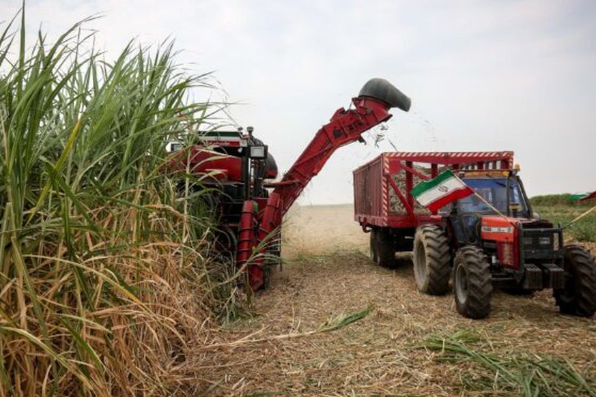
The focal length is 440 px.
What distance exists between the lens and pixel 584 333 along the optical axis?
3931mm

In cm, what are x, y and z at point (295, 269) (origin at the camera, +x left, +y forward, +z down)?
(6, 828, 133)

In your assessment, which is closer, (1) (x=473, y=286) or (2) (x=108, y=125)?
(2) (x=108, y=125)

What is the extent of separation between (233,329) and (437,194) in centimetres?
299

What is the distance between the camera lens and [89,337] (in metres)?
1.92

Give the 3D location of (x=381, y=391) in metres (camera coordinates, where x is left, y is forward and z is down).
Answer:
(-0.48, 2.62, 1.13)

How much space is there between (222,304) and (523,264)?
10.1 ft

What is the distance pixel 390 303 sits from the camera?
5185 mm

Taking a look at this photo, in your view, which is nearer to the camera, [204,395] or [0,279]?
[0,279]

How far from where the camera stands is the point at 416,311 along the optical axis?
4864mm

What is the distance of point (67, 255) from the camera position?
207 cm

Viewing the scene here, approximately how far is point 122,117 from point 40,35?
0.64 metres

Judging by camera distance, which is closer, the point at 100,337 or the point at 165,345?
the point at 100,337

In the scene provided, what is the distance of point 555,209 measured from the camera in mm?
21357

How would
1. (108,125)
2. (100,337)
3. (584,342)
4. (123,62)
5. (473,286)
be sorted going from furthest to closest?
(473,286)
(584,342)
(123,62)
(108,125)
(100,337)

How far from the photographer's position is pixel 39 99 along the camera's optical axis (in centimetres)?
187

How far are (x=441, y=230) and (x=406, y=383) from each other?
3.59 m

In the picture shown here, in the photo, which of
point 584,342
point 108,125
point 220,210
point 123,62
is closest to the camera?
point 108,125

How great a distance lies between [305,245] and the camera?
12.0m

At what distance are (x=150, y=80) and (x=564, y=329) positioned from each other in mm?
4106

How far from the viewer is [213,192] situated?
514 centimetres

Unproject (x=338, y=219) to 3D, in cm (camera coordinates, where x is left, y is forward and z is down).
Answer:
(-199, 2222, 104)

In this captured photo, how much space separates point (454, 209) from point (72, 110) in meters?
4.94
